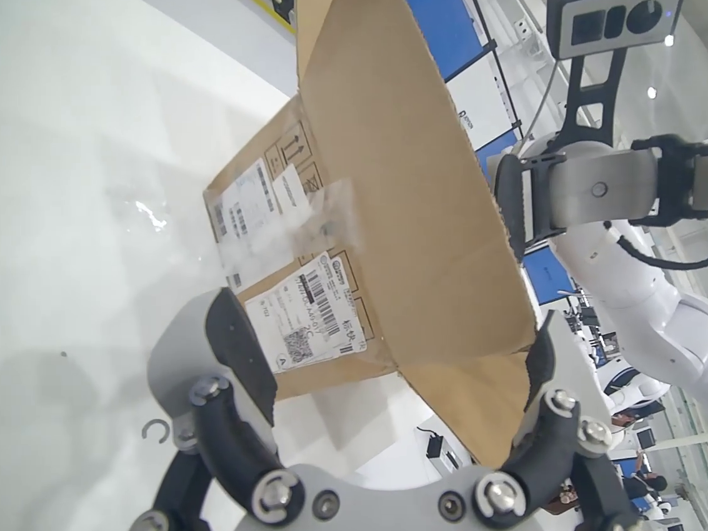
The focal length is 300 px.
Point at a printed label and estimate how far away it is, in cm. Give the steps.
Pixel: (304, 322)
Edges: (291, 275), (317, 362)
Span in the image = √((317 - 291)² + (362 - 275)²) = 91 px
Actual span ≈ 7.7 cm
Distance = focal length × actual span / span in the image = 300 × 7.7 / 91 = 25.4 cm
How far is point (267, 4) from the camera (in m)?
1.79
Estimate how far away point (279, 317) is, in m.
0.27
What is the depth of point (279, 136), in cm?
24.7
